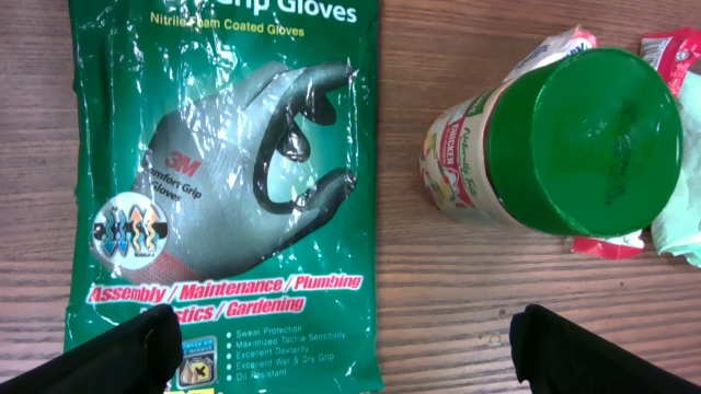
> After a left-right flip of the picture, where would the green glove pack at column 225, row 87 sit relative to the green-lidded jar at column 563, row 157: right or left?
right
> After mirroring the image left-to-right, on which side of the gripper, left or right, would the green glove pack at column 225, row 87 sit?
right
